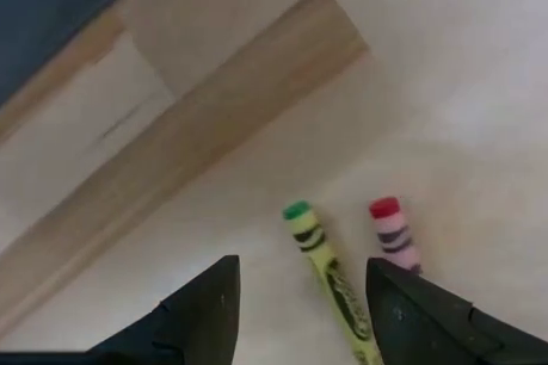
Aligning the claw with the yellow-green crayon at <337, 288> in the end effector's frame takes 11 millimeters right and 9 millimeters down.
